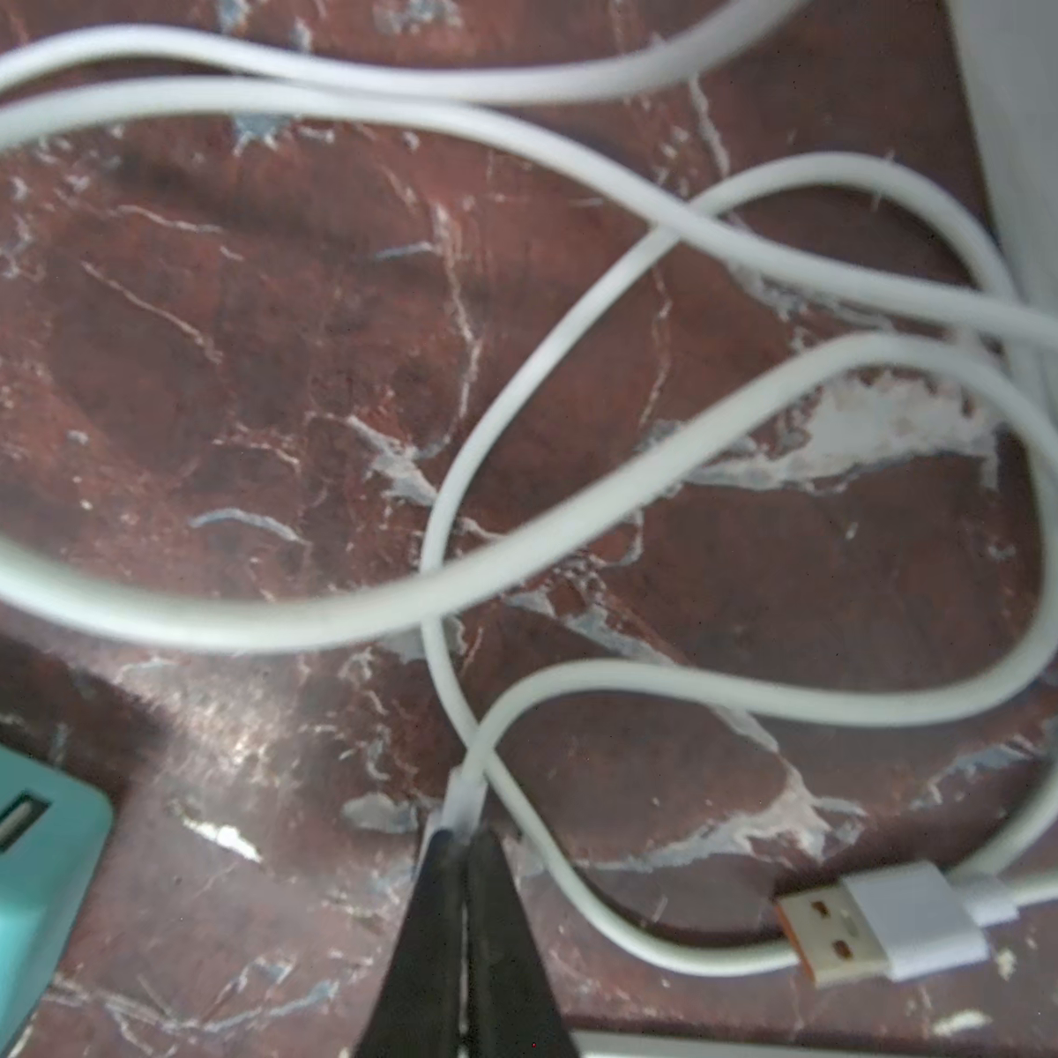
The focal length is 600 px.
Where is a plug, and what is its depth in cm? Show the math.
Location: (890, 923)
Edge pixels: (794, 946), (1009, 897)
Size in the image = sqrt((1009 - 794)^2 + (946 - 897)^2) = 221 px
Real size ≈ 3.6 cm
Distance from the camera = focal length * real size / size in the image = 600 * 3.6 / 221 = 9.8 cm
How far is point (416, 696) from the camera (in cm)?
10.0
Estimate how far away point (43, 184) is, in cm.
8.5
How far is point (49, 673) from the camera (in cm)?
9.7
